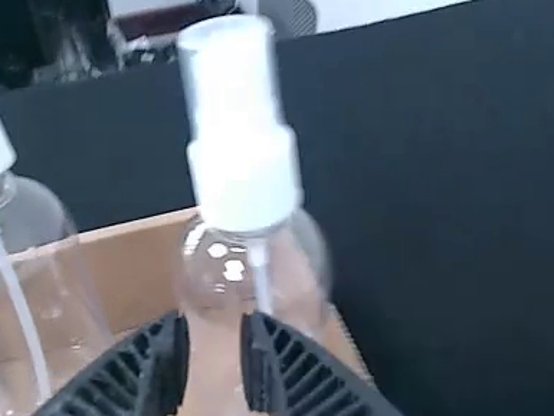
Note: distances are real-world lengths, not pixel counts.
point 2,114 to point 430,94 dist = 22.9 cm.
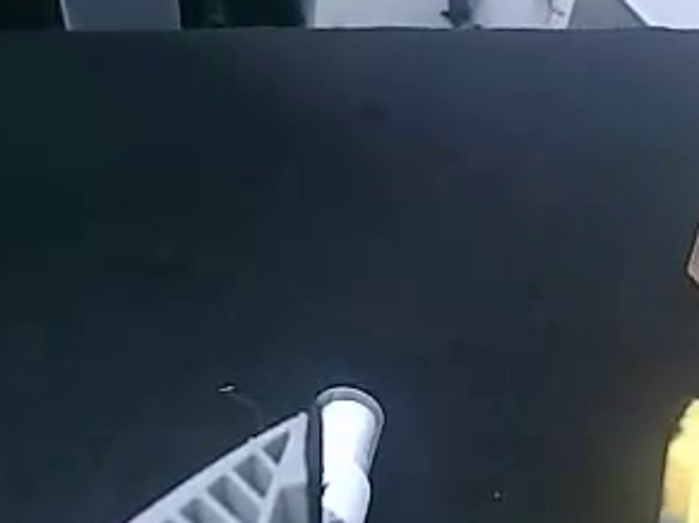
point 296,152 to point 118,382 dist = 12.9 cm.
